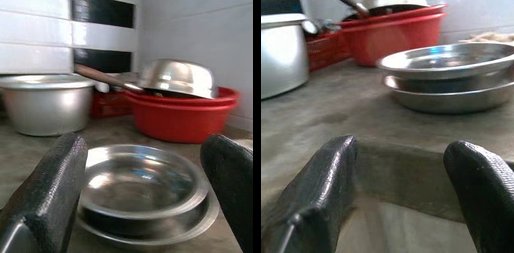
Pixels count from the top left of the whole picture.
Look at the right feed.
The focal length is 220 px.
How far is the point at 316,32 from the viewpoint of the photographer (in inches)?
19.17

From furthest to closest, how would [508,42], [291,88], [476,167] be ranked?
[508,42]
[291,88]
[476,167]

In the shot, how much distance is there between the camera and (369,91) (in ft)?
1.104

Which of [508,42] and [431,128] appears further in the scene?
[508,42]

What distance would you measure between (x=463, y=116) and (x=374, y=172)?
0.345ft

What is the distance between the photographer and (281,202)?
6.1cm

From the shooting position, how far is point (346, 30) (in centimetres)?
46.2

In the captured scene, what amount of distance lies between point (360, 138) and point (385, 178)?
0.045 metres

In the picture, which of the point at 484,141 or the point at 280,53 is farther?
the point at 280,53

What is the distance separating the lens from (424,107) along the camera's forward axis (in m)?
0.220

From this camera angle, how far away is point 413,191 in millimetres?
199

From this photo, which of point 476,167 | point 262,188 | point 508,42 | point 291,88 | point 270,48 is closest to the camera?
point 476,167

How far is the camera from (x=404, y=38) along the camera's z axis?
447 mm

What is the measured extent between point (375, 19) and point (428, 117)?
290 millimetres

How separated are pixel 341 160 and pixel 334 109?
0.220m

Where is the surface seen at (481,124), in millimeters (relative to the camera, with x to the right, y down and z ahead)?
(85, -2, 194)

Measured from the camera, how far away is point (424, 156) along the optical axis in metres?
0.175

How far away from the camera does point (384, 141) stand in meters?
0.192

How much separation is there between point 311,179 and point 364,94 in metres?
0.273

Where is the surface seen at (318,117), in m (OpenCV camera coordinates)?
(-0.086, -0.012, 0.268)

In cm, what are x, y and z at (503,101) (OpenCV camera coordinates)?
(11.6, -2.5, 21.4)

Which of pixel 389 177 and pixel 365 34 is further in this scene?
pixel 365 34

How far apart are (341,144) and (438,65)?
25.0 centimetres
